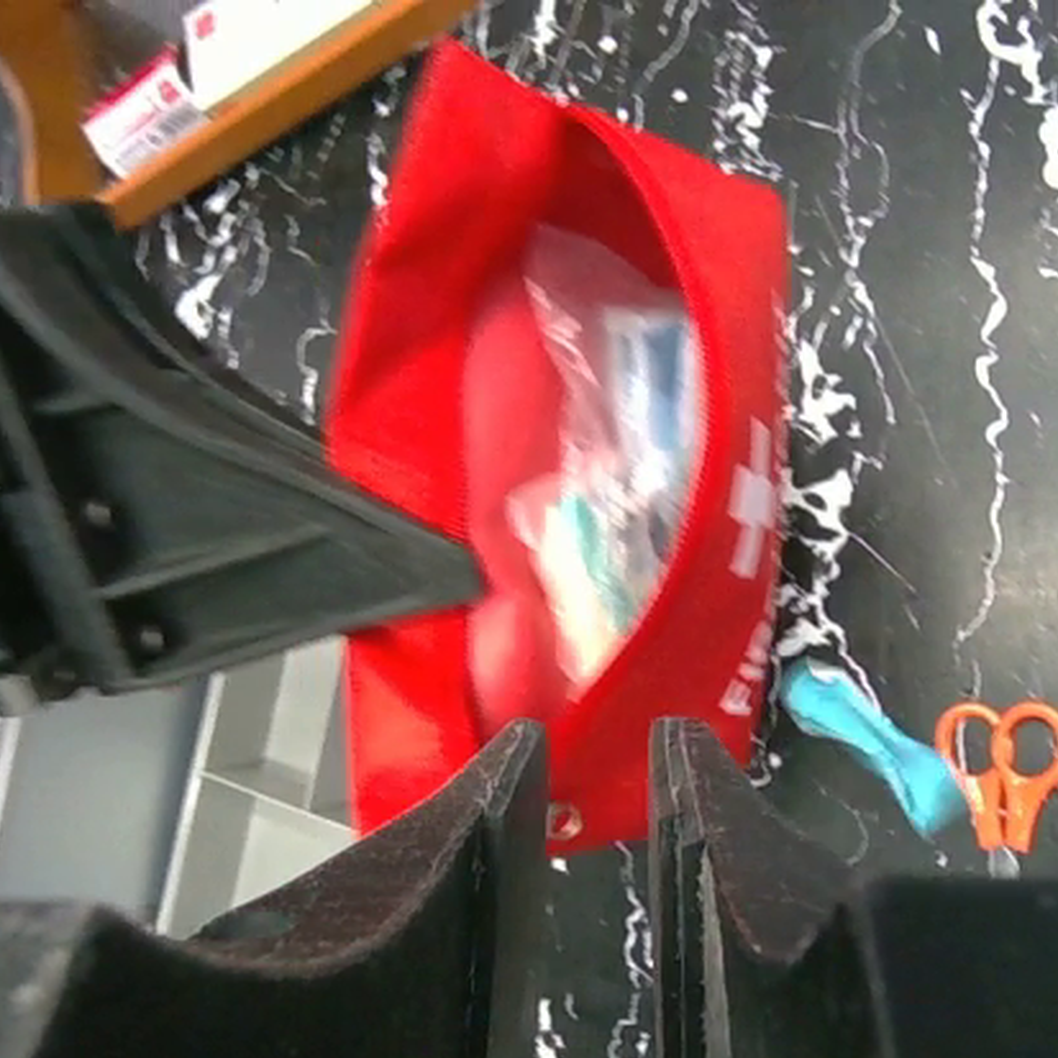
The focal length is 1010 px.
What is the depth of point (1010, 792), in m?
0.32
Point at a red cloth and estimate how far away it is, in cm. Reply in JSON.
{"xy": [503, 160], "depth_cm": 20.4}
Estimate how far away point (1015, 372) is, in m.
0.34
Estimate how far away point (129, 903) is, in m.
0.44
